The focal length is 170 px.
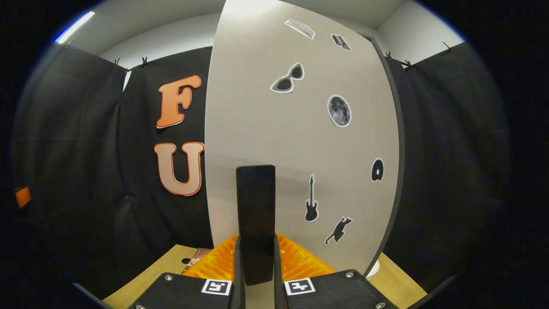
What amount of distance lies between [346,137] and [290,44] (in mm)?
135

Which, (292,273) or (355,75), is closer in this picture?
(292,273)

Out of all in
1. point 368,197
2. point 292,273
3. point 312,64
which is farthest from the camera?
point 368,197

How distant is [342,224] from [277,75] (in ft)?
0.684

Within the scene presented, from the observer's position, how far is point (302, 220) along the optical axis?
170mm

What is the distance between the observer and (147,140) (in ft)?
2.587

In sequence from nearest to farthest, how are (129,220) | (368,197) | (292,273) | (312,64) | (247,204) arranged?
(292,273), (247,204), (312,64), (368,197), (129,220)

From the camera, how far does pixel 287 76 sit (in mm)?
154

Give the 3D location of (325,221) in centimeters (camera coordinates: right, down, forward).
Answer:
(6.2, 8.7, 17.8)

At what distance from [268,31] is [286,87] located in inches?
3.42

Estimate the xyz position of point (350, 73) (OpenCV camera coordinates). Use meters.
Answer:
(0.097, -0.114, 0.174)

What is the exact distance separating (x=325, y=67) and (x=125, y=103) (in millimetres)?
1194

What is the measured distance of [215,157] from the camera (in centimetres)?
13.6

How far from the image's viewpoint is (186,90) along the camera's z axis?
2.547 feet

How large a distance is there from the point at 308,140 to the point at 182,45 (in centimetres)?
132.0

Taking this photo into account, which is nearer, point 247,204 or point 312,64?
point 247,204

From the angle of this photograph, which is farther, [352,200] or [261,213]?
[352,200]

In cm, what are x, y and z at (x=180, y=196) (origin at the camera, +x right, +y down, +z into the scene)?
(-50.9, 26.0, 79.7)

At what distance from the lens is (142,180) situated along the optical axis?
0.799 metres

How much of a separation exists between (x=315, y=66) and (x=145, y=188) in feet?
3.664

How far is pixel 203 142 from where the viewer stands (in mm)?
767

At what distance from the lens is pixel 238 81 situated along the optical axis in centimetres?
14.0

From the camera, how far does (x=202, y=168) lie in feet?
2.523
